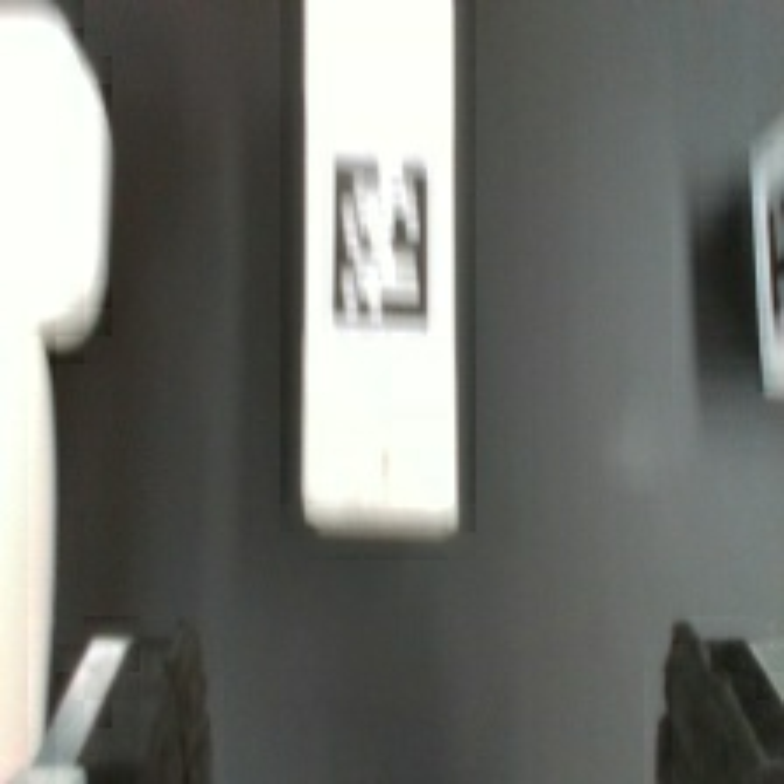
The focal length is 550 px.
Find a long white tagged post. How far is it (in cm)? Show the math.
Location: (379, 351)
Opposite edges: (306, 269), (453, 269)
Size in pixels = 453 − 306 = 147 px
Actual size ≈ 2.9 cm
Distance = focal length × actual size ÷ size in pixels = 550 × 2.9 ÷ 147 = 10.9 cm
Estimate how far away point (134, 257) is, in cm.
13.7
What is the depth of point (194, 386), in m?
0.136
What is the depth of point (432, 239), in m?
0.111
